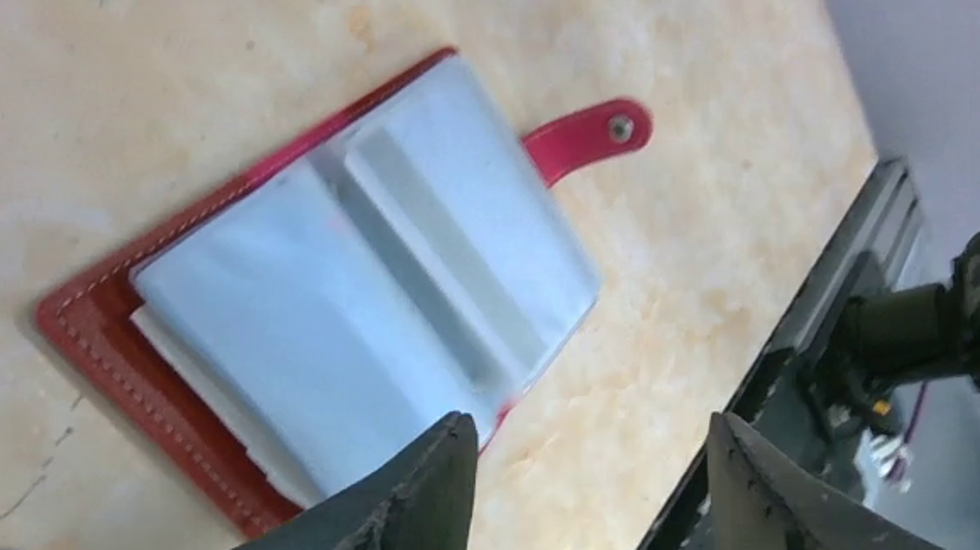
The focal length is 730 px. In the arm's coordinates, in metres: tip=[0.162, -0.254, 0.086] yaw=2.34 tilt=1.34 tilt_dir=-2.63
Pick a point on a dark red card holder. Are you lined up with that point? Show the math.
Dark red card holder: at (82, 317)
Going straight down, the gripper lands at: (372, 473)
Gap right in the picture ≈ -0.076 m
Gap up in the picture ≈ 0.021 m
Picture right, in the arm's axes = (cos(yaw), sin(yaw)) = (cos(2.34), sin(2.34)) = (-0.696, 0.718)
Picture up, in the arm's axes = (-sin(yaw), cos(yaw)) = (-0.718, -0.696)
Move = gap right · picture right + gap up · picture up = -0.076 · (-0.696, 0.718) + 0.021 · (-0.718, -0.696) = (0.038, -0.069) m
Goal = tip + move = (0.162, -0.254) + (0.038, -0.069) = (0.200, -0.323) m
Length of the move = √(0.038² + (-0.069)²) = 0.079 m
Lined up (within 0.02 m)? 0.079 ≥ 0.02, so no
